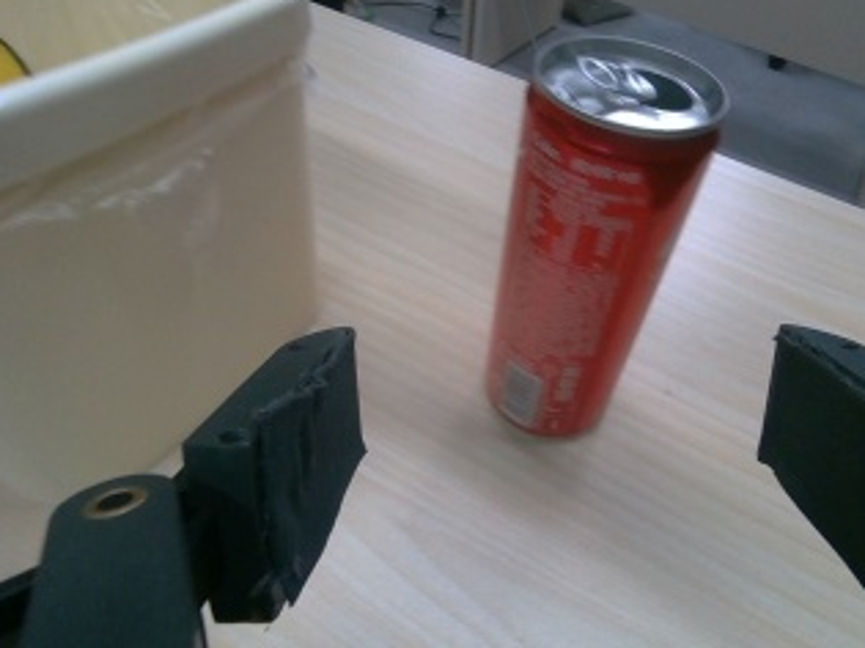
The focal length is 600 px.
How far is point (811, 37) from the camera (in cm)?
134.0
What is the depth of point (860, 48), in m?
1.306
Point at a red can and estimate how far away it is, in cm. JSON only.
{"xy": [600, 237], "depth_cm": 17.1}
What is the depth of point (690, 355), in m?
0.297
